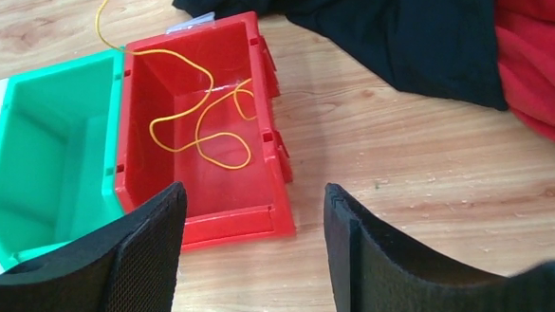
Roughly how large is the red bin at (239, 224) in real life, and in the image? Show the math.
Real size ~ 18.0 cm
Edges: (180, 30), (213, 244)
Apparent size = sqrt((213 - 180)**2 + (244 - 30)**2) = 217 px
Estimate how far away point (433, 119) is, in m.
0.342
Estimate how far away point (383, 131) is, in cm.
34.9
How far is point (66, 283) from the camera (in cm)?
6.2
